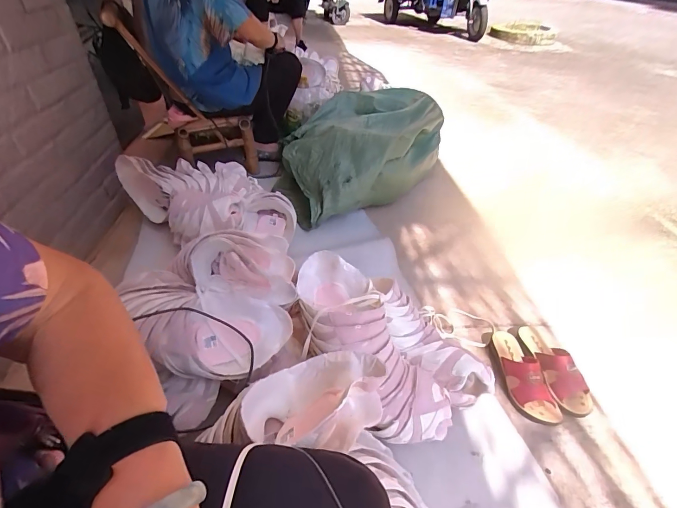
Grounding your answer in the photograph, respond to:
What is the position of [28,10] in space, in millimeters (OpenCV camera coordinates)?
(-698, -548, 829)

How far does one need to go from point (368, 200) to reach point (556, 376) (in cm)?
79.0

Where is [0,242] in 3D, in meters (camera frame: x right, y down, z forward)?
(-0.212, -0.007, 0.231)

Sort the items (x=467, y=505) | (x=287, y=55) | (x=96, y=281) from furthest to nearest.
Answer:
(x=287, y=55)
(x=467, y=505)
(x=96, y=281)

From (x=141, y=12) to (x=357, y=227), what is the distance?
3.048ft

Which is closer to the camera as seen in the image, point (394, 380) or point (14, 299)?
point (14, 299)

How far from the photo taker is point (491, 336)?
93.5cm

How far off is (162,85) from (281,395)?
46.09 inches

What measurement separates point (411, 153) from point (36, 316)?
129.7 cm

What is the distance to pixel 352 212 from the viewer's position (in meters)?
1.309

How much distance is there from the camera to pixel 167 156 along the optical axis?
5.406 ft

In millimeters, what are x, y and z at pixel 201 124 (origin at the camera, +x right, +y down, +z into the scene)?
(-495, -470, 1335)

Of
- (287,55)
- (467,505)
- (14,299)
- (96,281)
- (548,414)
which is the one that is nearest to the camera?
(14,299)

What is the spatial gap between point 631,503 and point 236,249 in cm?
88.3

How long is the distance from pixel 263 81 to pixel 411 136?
62.6 centimetres

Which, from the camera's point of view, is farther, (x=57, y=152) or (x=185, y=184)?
(x=185, y=184)

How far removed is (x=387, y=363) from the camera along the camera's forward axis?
2.247 ft

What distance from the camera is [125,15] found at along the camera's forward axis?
3.779ft

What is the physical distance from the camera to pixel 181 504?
0.223 meters

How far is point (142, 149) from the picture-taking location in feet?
5.468

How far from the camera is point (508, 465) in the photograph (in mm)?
707

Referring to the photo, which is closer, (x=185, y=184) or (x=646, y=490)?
(x=646, y=490)

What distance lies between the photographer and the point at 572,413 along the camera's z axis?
787mm
